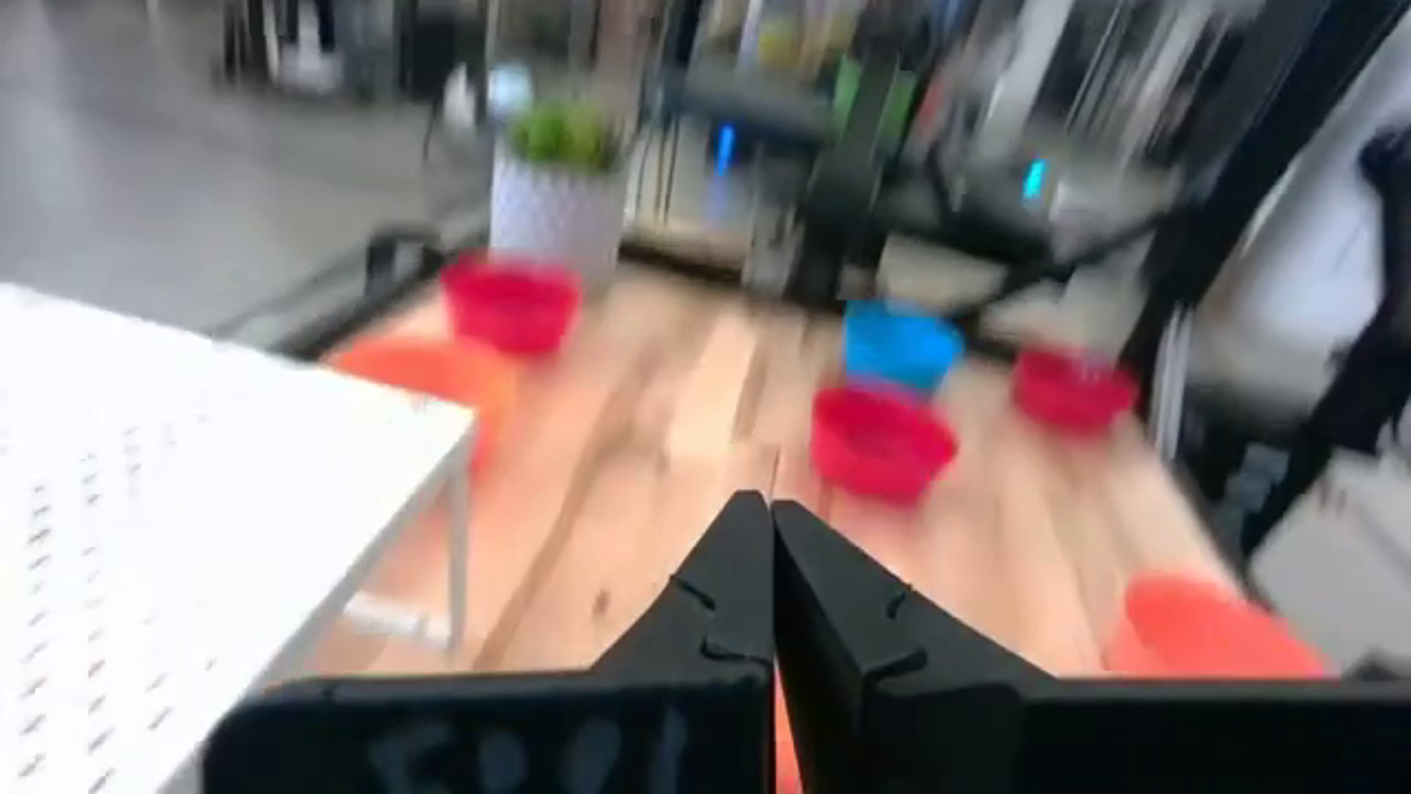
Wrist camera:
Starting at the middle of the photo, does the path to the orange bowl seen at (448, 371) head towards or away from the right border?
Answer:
away from
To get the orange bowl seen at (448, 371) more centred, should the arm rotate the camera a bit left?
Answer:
yes
